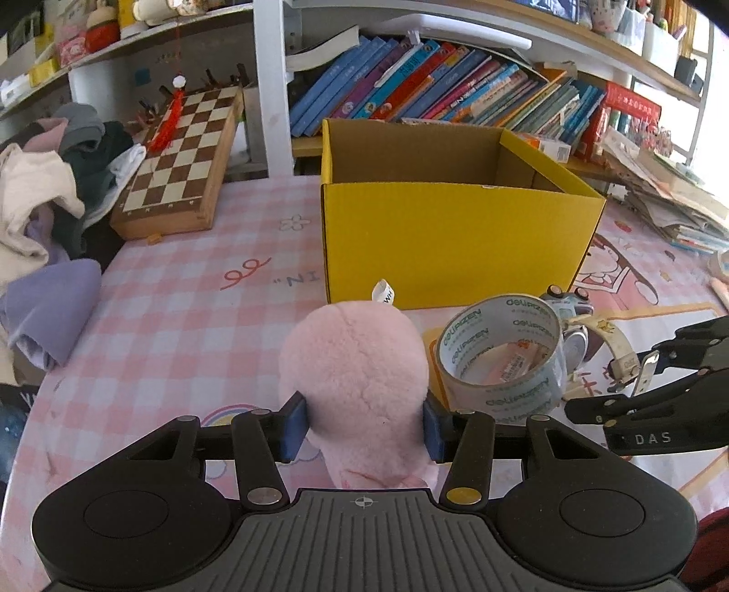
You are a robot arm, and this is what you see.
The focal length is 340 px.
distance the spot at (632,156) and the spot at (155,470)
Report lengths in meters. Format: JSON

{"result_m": 0.814}

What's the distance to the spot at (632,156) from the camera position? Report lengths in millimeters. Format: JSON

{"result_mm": 481}

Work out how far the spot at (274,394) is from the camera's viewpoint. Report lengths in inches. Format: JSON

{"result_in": 9.2}

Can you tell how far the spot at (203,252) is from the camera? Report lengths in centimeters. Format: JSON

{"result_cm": 35.7}

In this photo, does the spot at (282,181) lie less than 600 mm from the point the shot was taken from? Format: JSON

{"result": true}

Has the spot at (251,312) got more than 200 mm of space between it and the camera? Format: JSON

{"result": true}

